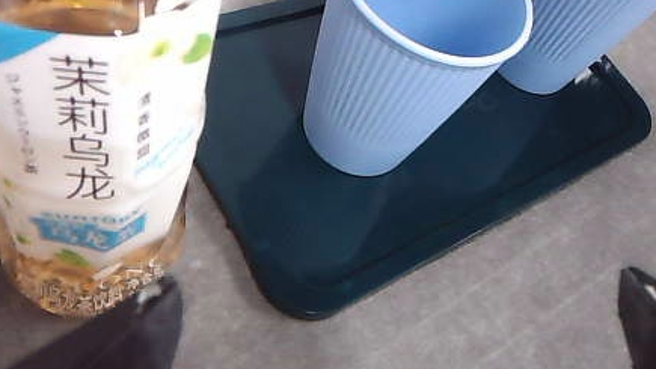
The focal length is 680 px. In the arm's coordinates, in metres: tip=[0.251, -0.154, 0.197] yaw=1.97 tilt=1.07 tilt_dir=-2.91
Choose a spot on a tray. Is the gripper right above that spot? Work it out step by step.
Tray: pixel (300, 247)
Where the gripper would land: below the picture
Offset right in the picture: about 0.001 m
Offset up in the picture: about 0.097 m
Picture right, in the arm's axes = (cos(yaw), sin(yaw)) = (cos(1.97), sin(1.97)) = (-0.389, 0.921)
Picture up, in the arm's axes = (-sin(yaw), cos(yaw)) = (-0.921, -0.389)
Move = offset right * picture right + offset up * picture up = 0.001 * (-0.389, 0.921) + 0.097 * (-0.921, -0.389) = (-0.090, -0.037) m
Target = tip + move = (0.251, -0.154) + (-0.090, -0.037) = (0.161, -0.191) m
Length of the move = sqrt((-0.090)^2 + (-0.037)^2) = 0.097 m
Lined up (within 0.02 m)? 0.097 >= 0.02, so no
